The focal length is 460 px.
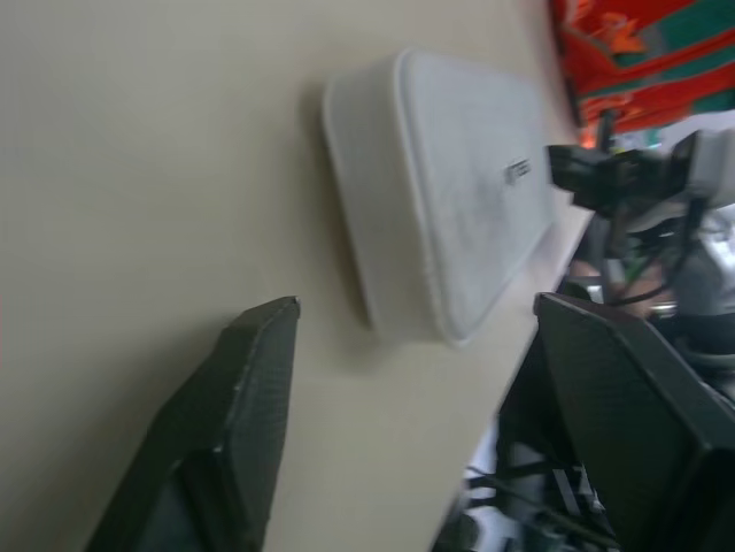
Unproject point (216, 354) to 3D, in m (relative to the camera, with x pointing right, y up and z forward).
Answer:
(-0.024, -0.012, 0.071)

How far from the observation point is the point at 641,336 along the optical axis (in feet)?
0.233

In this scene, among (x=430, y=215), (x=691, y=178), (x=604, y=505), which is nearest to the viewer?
(x=604, y=505)

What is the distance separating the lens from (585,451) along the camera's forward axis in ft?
0.251

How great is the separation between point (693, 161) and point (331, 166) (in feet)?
0.860

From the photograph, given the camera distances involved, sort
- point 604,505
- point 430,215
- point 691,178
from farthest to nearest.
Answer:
point 691,178, point 430,215, point 604,505

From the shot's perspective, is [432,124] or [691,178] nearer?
[432,124]

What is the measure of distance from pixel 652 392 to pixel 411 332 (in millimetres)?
69

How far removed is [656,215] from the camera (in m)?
0.316

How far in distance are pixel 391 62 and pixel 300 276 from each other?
5.8 centimetres

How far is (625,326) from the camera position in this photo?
0.241 ft

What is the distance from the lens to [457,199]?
0.413ft

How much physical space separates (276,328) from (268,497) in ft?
0.091

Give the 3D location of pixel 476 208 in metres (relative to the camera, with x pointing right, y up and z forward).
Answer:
(0.033, 0.021, 0.139)

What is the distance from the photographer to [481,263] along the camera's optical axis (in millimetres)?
139

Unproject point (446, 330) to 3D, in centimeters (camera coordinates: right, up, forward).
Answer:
(2.1, -1.4, 12.1)

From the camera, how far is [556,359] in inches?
3.60

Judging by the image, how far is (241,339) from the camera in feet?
0.241

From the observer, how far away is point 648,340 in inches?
2.75

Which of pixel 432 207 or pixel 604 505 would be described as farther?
pixel 432 207

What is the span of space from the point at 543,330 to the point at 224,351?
0.221ft

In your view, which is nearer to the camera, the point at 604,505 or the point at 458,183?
the point at 604,505

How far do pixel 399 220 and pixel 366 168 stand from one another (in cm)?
1.5
